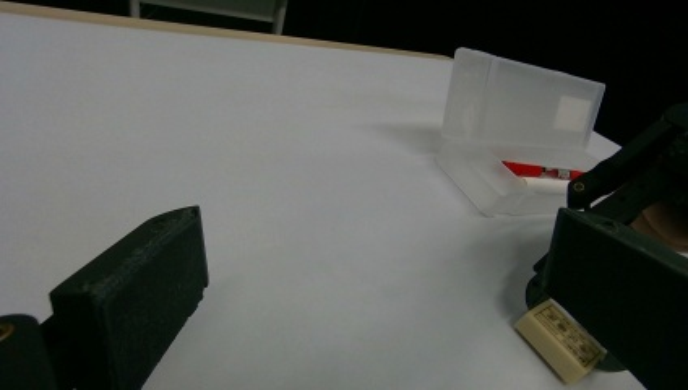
dist the eraser at pixel (x=560, y=338) to the spot at (x=651, y=142), in centimeters? Roughly is fine.
Just about 11 cm.
Can you tell how far the spot at (x=383, y=359) is from the camera, in centimeters? Roughly is fine.
It's roughly 15 cm from the lens.
Let me know how far beyond the spot at (x=367, y=260) the spot at (x=215, y=20) sits along the viewing direction. Use centimeters. Roughly is fine.
131 cm, approximately.
how far apart the spot at (x=339, y=47) and the spot at (x=30, y=244)
Use centimeters. Roughly is fine.
Roughly 43 cm.
How far is the spot at (x=302, y=317) from me, looking through this camera, in centimeters? Roughly is fine.
Its depth is about 15 cm.
Along the viewing direction, how far away is the eraser at pixel (x=560, y=338), in centimeters? Roughly is fine.
Somewhere near 16 cm.
what depth is the spot at (x=30, y=244) at
Use centimeters. Roughly is fine.
14 cm or so.
